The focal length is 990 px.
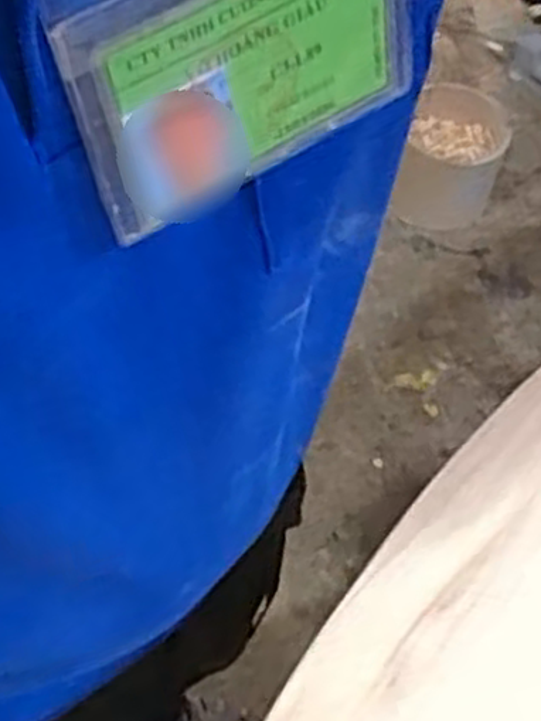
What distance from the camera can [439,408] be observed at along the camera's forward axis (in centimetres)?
169.5

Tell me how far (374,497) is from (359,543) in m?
0.104

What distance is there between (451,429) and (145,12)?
1.495 m

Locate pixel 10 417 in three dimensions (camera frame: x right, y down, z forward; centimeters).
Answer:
(-8.2, 1.8, 30.8)

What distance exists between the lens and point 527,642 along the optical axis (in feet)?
1.471

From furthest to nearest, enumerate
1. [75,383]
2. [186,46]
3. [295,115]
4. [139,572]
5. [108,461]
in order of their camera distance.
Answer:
[139,572] > [108,461] > [75,383] > [295,115] > [186,46]

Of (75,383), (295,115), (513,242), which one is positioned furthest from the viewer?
(513,242)

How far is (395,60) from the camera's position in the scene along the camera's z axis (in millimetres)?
285

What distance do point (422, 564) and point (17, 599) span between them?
18.8 cm

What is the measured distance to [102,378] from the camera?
32.0 centimetres

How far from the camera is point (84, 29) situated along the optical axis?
221mm

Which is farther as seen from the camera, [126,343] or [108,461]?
[108,461]

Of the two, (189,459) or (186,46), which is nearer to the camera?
(186,46)

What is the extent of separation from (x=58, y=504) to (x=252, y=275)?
10.9cm

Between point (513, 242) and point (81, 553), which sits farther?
point (513, 242)

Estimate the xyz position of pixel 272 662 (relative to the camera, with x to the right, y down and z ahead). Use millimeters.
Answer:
(3, 422, 1390)

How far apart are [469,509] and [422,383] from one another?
1.264m

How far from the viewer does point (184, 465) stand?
1.234ft

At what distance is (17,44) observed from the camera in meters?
0.213

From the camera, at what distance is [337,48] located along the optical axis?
27.0 cm

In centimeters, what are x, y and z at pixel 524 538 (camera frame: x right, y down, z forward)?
(11.9, 8.4, 46.8)

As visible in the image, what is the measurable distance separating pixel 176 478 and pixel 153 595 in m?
0.072

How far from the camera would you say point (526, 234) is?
198.6 cm
